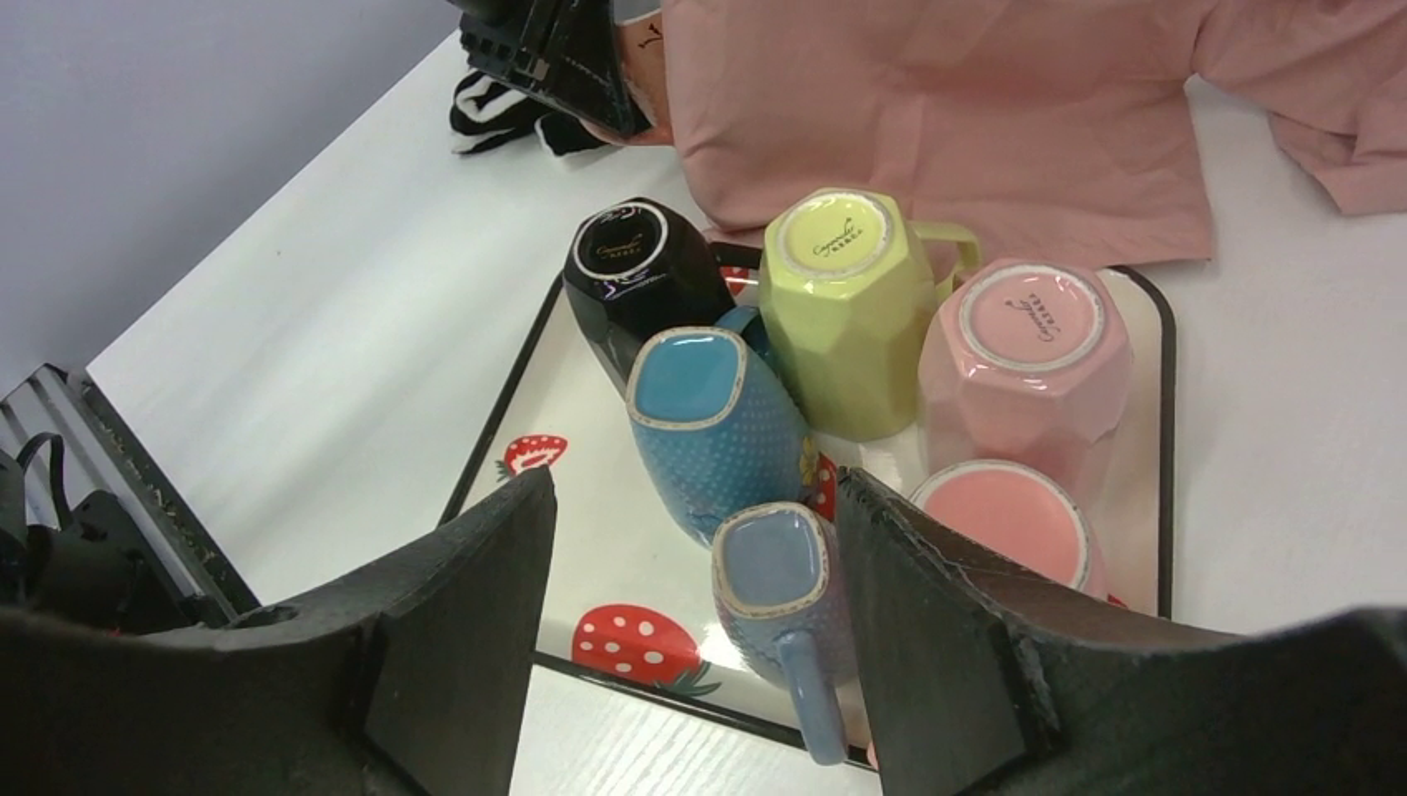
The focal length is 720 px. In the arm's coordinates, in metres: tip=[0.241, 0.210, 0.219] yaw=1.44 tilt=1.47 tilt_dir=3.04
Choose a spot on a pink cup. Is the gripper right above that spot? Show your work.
Pink cup: pixel (1027, 355)
Spot straight below the gripper: (799, 638)
Offset right in the picture ~ 0.092 m
Offset up in the picture ~ 0.081 m
Picture right, in the arm's axes = (cos(yaw), sin(yaw)) = (cos(1.44), sin(1.44)) = (0.130, 0.991)
Picture up, in the arm's axes = (-sin(yaw), cos(yaw)) = (-0.991, 0.130)
Move = offset right * picture right + offset up * picture up = 0.092 * (0.130, 0.991) + 0.081 * (-0.991, 0.130) = (-0.068, 0.102) m
Target = tip + move = (0.241, 0.210) + (-0.068, 0.102) = (0.173, 0.312) m
Length of the move = sqrt((-0.068)**2 + 0.102**2) = 0.123 m
Lined up (within 0.02 m)? 0.123 >= 0.02, so no
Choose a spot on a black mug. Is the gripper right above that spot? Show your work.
Black mug: pixel (642, 277)
Spot straight below the gripper: (799, 638)
Offset right in the picture ~ -0.052 m
Offset up in the picture ~ 0.152 m
Picture right, in the arm's axes = (cos(yaw), sin(yaw)) = (cos(1.44), sin(1.44)) = (0.130, 0.991)
Picture up, in the arm's axes = (-sin(yaw), cos(yaw)) = (-0.991, 0.130)
Move = offset right * picture right + offset up * picture up = -0.052 * (0.130, 0.991) + 0.152 * (-0.991, 0.130) = (-0.157, -0.032) m
Target = tip + move = (0.241, 0.210) + (-0.157, -0.032) = (0.084, 0.178) m
Length of the move = sqrt((-0.157)**2 + (-0.032)**2) = 0.160 m
Lined up (within 0.02 m)? 0.160 >= 0.02, so no
